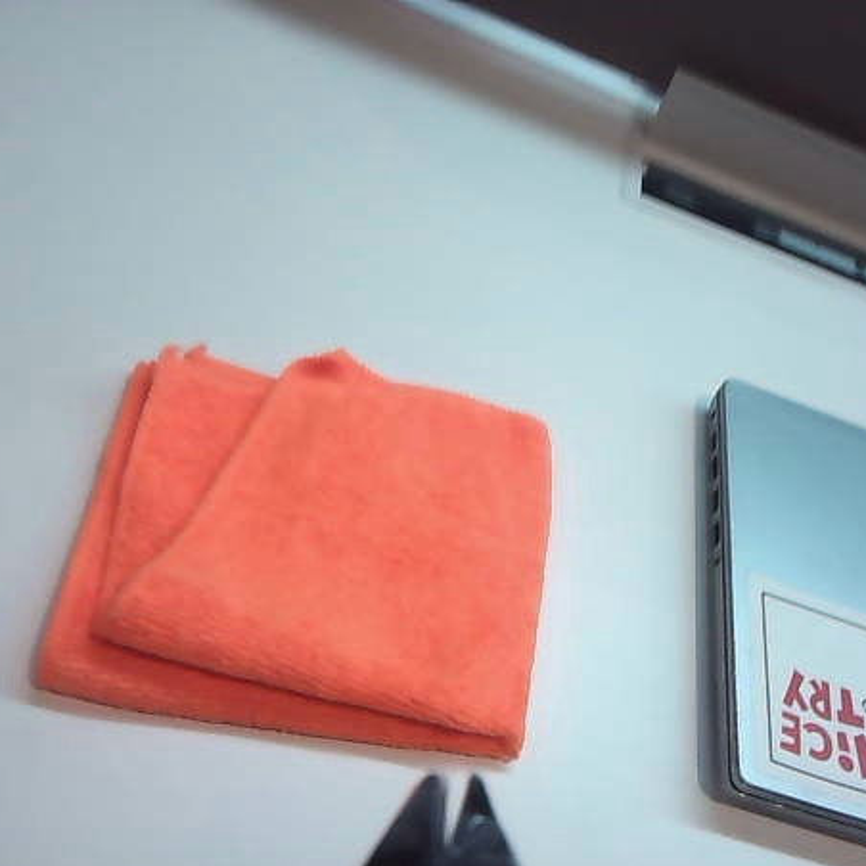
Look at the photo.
The true width of the orange rag seen at [311, 550] is 6 in.
Along the camera's viewing axis, the orange rag seen at [311, 550] is 12 in out.
